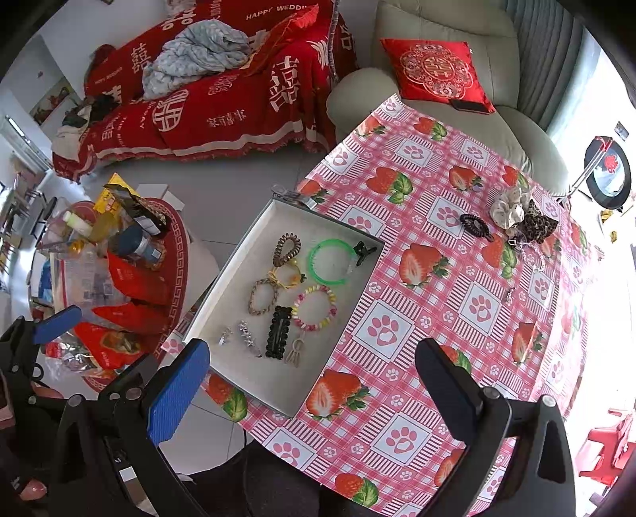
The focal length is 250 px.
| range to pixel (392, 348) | 335 millimeters |
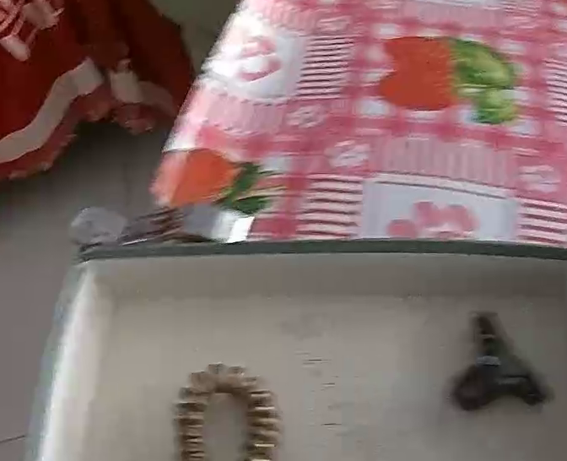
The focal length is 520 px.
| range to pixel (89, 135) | 1101 millimeters |
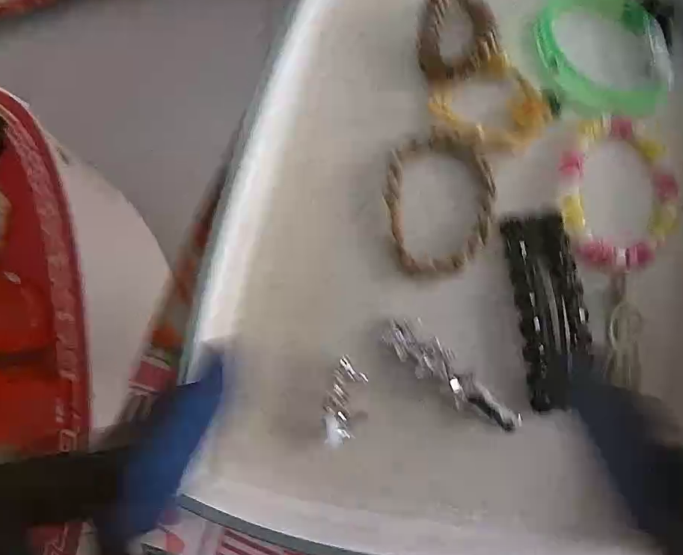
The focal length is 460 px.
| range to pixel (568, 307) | 164 millimeters |
